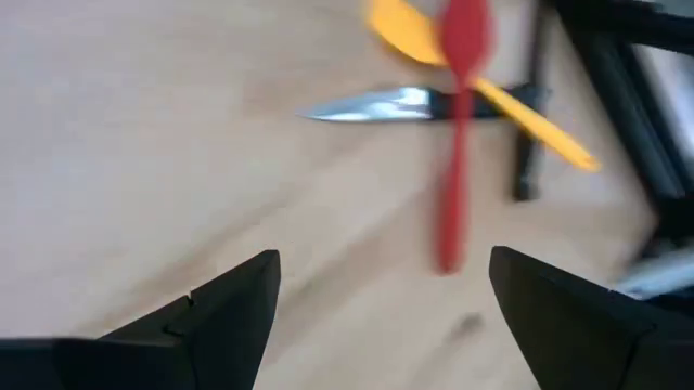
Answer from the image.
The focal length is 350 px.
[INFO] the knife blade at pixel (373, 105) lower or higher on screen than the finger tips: Higher.
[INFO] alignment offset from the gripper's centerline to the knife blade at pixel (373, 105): Right 5 mm and up 34 mm.
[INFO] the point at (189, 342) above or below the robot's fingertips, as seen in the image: Below.
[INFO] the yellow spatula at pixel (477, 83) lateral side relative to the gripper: Right.
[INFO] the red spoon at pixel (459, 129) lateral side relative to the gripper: Right.
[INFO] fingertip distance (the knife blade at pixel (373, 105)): 150 mm.
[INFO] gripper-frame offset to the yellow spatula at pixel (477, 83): Right 82 mm, up 47 mm and forward 172 mm.
